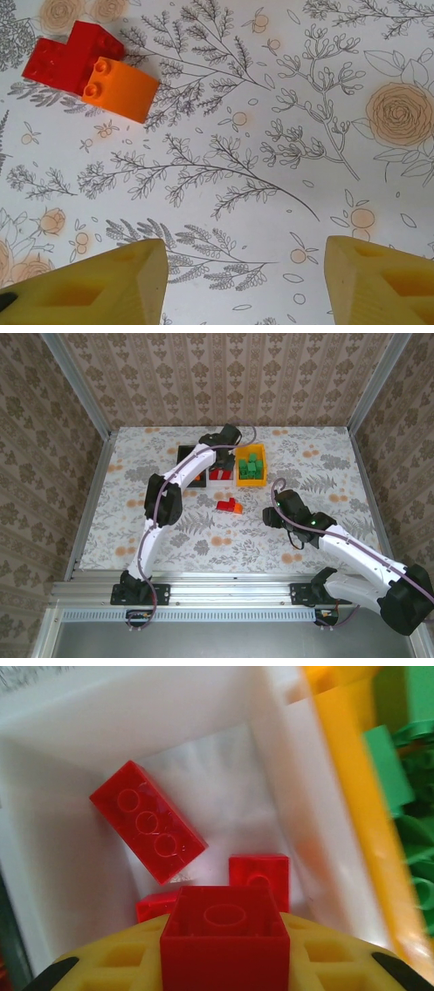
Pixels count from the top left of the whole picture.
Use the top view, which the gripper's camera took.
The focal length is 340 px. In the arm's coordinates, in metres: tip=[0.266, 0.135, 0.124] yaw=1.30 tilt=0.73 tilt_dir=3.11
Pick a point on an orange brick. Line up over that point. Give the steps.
Orange brick: pixel (121, 87)
Where the gripper would land: (284, 232)
Offset right in the picture ~ -0.095 m
Offset up in the picture ~ 0.090 m
Picture right, in the arm's axes = (cos(yaw), sin(yaw)) = (cos(1.30), sin(1.30)) = (0.267, 0.964)
Picture up, in the arm's axes = (-sin(yaw), cos(yaw)) = (-0.964, 0.267)
Move = offset right * picture right + offset up * picture up = -0.095 * (0.267, 0.964) + 0.090 * (-0.964, 0.267) = (-0.112, -0.068) m
Goal = tip + move = (0.266, 0.135) + (-0.112, -0.068) = (0.154, 0.067) m
Distance to move = sqrt((-0.112)**2 + (-0.068)**2) = 0.131 m
Lined up to begin with (within 0.02 m)? 0.131 >= 0.02, so no
